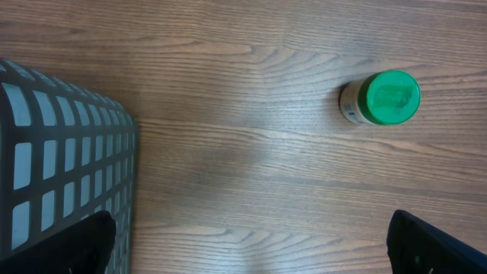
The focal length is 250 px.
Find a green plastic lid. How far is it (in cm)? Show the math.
Position in the image: (389, 93)
Edges: (358, 97), (420, 97)
Size in the image = 420 − 358 = 62 px
Actual size ≈ 7.0 cm
Depth = focal length × actual size / size in the image = 250 × 7.0 / 62 = 28.2 cm
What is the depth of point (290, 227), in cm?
39.3
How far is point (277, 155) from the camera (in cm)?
38.4
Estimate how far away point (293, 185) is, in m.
0.388
